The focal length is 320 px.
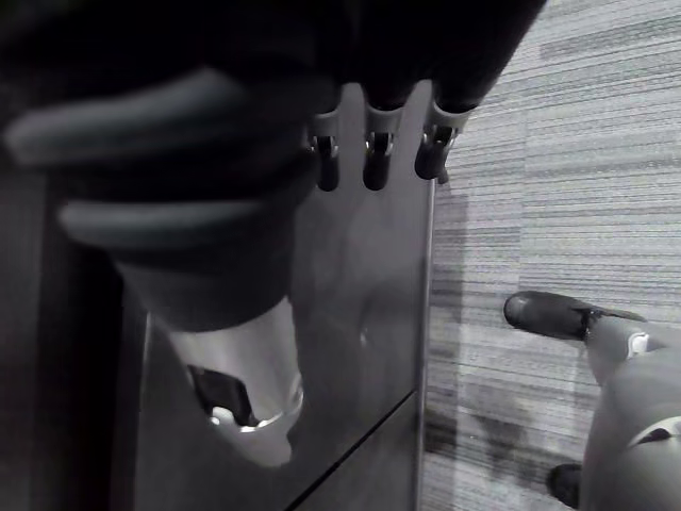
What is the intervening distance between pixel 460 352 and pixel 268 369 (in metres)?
0.584

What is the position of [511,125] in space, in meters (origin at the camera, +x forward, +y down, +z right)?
(0.576, -0.252, 0.325)

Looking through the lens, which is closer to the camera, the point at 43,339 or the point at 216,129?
the point at 216,129

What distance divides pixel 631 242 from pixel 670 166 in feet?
0.410

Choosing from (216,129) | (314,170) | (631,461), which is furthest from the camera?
(631,461)

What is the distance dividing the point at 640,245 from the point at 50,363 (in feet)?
2.199

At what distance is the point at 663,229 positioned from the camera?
46.6 centimetres

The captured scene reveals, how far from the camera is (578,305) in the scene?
492mm

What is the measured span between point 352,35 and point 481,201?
1.984 ft

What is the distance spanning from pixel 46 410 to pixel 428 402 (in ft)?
2.057

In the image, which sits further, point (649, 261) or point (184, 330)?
point (649, 261)

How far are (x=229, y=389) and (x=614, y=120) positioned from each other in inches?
27.38

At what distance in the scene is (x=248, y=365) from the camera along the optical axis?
6.9cm

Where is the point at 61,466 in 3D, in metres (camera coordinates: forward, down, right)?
(0.072, 0.046, -0.061)

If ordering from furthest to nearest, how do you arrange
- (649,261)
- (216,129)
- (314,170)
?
(649,261) → (314,170) → (216,129)

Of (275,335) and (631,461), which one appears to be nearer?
(275,335)

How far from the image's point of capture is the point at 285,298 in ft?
0.247

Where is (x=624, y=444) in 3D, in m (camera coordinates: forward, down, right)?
(0.194, 0.111, 0.182)

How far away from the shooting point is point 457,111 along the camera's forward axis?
0.338 ft

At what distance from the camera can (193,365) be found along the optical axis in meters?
0.067

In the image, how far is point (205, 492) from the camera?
113 millimetres

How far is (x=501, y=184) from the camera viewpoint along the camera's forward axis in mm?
577

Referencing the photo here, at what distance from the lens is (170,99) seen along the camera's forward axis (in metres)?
0.042
